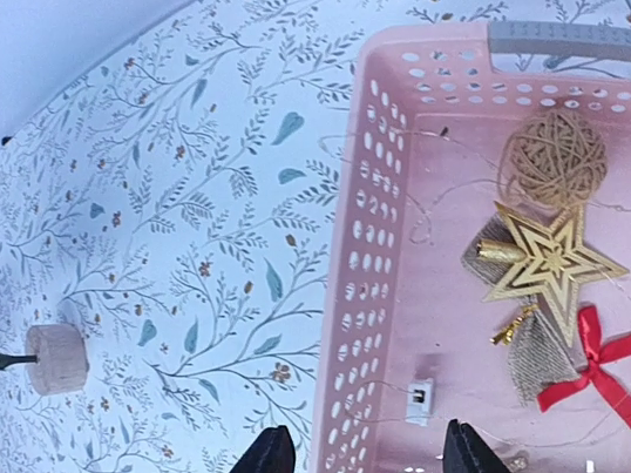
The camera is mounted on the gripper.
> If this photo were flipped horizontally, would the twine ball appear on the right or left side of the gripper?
left
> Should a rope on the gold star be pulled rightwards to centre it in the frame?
no
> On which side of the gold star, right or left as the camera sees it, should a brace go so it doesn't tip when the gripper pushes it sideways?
right
